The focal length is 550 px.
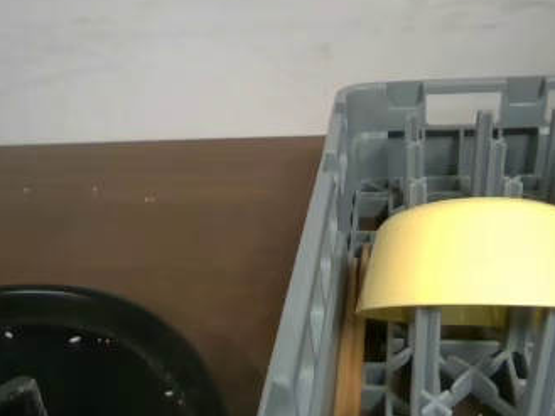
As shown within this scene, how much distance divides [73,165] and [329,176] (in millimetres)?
414

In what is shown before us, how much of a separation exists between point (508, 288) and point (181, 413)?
19.7 centimetres

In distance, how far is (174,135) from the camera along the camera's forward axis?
2.186 feet

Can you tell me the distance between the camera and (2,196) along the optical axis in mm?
590

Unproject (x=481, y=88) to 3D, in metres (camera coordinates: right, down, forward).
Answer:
(0.169, -0.099, 0.444)

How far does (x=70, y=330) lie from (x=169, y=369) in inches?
3.48

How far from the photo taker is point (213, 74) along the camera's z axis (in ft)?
2.03

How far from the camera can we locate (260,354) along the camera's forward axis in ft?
1.14

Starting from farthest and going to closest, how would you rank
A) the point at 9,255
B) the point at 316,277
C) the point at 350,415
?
1. the point at 9,255
2. the point at 350,415
3. the point at 316,277

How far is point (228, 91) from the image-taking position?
24.67 inches

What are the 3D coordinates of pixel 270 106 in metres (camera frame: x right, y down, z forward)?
(-0.007, -0.115, 0.626)

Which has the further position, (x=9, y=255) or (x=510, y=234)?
(x=9, y=255)

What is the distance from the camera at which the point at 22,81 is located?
664 mm

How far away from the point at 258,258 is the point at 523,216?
24.8cm

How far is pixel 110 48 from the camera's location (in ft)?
2.05

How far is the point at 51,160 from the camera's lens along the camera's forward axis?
25.85 inches

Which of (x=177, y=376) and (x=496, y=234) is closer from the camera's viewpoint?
(x=496, y=234)

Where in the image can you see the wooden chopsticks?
(348, 396)
